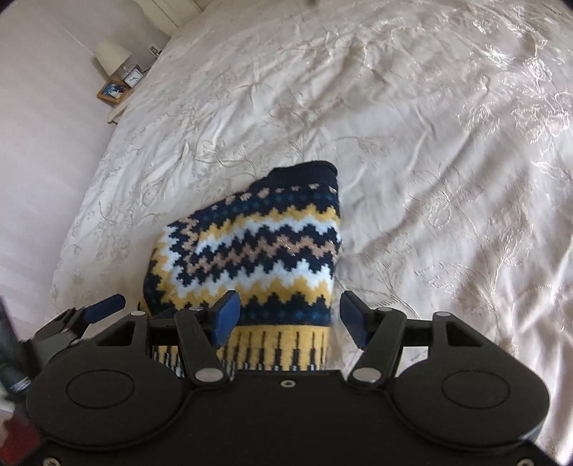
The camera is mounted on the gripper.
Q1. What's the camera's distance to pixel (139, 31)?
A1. roughly 108.6 centimetres

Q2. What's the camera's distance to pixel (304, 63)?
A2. roughly 40.4 centimetres

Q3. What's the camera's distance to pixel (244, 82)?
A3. roughly 46.5 centimetres

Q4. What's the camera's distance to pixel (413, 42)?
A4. roughly 31.4 centimetres

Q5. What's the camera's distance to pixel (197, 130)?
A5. roughly 45.6 centimetres

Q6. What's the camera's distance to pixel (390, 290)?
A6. roughly 20.7 centimetres

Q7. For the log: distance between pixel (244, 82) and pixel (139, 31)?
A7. roughly 143.2 centimetres

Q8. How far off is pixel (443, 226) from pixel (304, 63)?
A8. roughly 37.6 centimetres

